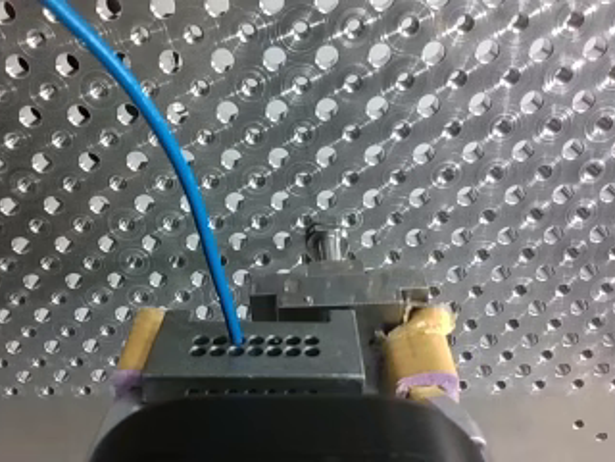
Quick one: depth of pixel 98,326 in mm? 285
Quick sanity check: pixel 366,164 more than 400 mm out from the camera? No.
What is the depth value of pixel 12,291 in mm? 274
